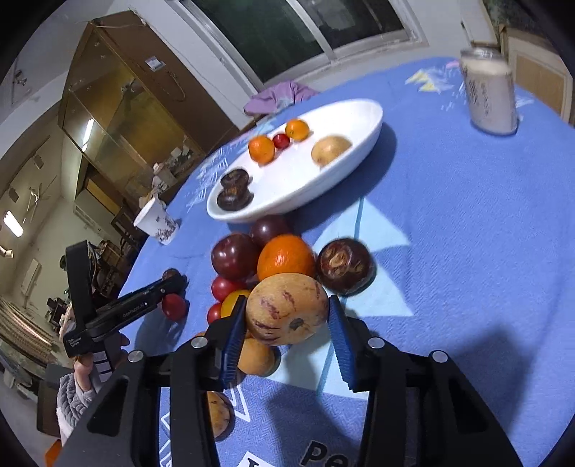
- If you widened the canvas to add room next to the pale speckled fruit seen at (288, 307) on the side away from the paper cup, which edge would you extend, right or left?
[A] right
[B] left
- [A]
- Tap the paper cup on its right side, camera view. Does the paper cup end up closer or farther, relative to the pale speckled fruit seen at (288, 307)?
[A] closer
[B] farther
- [B]
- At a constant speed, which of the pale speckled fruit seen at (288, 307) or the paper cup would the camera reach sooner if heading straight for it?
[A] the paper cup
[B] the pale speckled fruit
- [B]
